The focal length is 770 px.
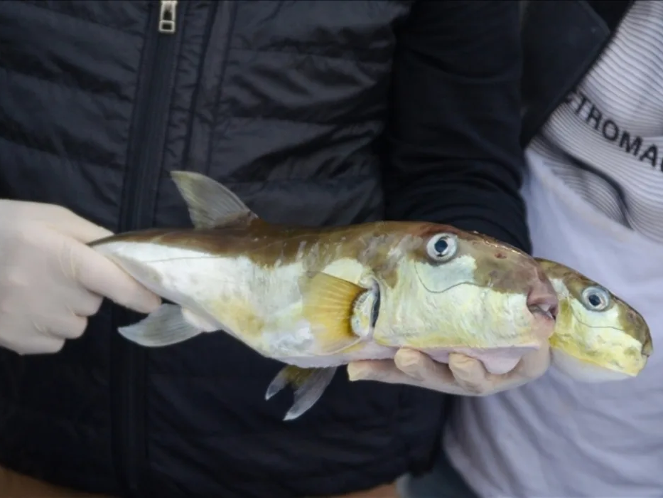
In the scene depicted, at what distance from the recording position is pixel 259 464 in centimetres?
85

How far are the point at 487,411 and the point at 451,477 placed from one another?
15 cm

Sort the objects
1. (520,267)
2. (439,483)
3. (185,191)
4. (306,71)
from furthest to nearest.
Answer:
1. (439,483)
2. (306,71)
3. (185,191)
4. (520,267)

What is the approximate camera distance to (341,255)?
60 cm

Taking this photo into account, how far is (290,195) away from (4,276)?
0.94 ft

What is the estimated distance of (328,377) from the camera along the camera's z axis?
26.4 inches

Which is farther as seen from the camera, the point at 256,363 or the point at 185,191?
the point at 256,363

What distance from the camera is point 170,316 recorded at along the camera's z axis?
0.66 m

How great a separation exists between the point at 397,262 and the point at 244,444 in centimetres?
37

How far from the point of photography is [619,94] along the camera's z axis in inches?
32.8

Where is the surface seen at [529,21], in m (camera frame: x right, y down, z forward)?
(0.24, -0.28, 0.93)

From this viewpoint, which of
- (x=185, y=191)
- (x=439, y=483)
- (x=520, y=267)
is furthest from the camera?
(x=439, y=483)

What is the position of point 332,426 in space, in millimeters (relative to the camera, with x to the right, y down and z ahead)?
(1, 199, 863)

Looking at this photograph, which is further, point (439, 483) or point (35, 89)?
point (439, 483)

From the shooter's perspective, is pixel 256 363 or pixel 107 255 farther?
pixel 256 363

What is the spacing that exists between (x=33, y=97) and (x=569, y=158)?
1.92ft

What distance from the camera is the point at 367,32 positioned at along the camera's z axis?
0.80 meters

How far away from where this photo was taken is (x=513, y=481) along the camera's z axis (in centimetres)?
95

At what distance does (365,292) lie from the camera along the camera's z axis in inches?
23.1

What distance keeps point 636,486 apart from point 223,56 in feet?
2.21

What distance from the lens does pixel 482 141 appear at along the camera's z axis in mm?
877

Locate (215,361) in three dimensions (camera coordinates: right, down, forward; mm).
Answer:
(-122, 118, 809)

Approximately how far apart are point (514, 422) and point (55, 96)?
0.64 meters
